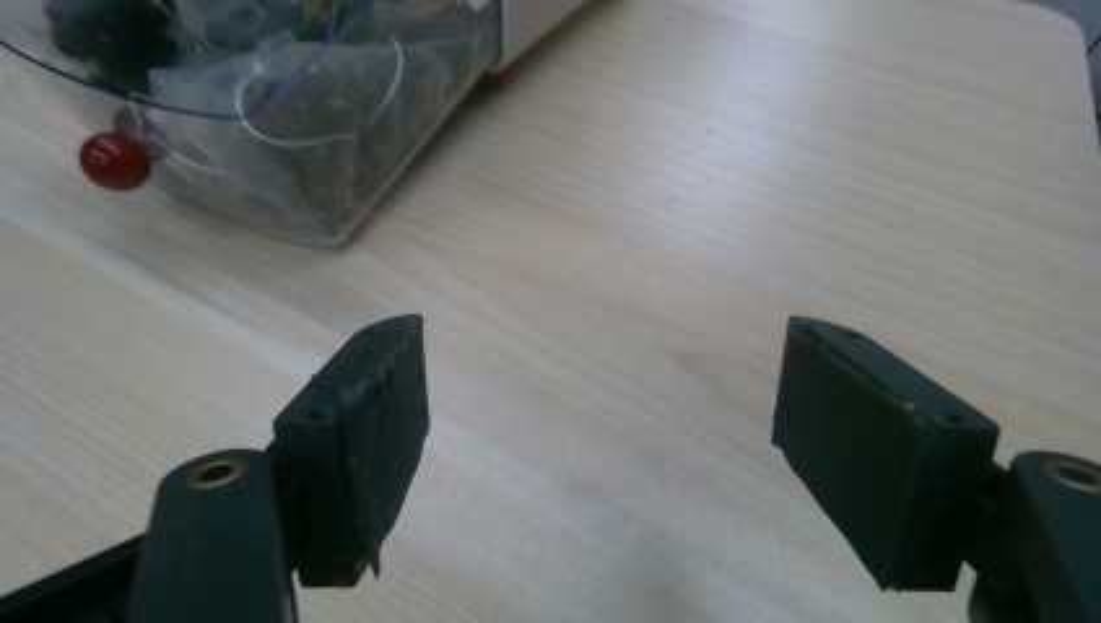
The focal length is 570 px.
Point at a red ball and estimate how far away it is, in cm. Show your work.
Position in the image: (115, 162)
Endpoints: (115, 133), (115, 188)
Apparent span = 188 - 133 = 55 px
Physical span ~ 1.6 cm
Distance from the camera = focal length * physical span / apparent span = 570 * 1.6 / 55 = 16.6 cm
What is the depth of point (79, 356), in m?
0.17
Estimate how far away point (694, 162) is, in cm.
23.4
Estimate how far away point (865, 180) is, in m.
0.23
